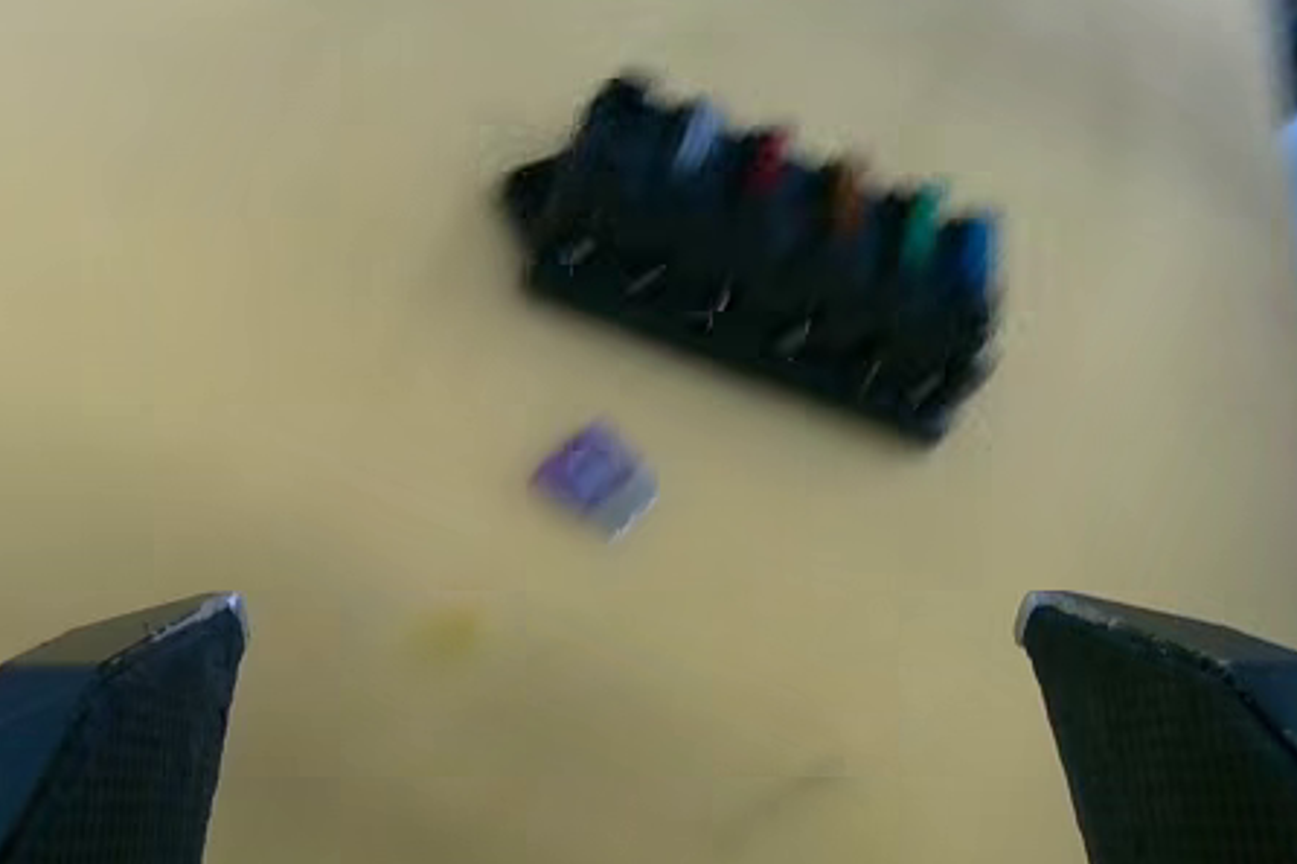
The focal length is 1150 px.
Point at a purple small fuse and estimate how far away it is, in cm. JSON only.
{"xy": [594, 472], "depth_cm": 22.0}
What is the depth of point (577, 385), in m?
0.23
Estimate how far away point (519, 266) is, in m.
0.24
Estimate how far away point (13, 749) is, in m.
0.07
